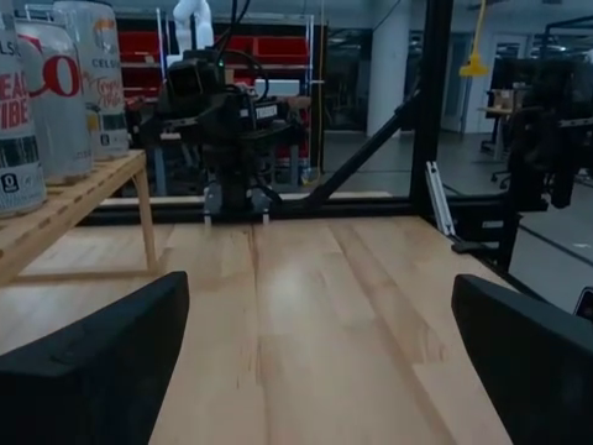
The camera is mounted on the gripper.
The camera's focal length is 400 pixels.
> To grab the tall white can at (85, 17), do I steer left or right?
Left
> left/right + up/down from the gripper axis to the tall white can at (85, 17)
8.4 inches to the left, then 4.5 inches up
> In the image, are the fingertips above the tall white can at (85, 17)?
No
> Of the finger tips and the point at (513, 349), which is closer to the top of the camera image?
The finger tips
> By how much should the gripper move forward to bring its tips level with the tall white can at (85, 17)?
13.0 inches
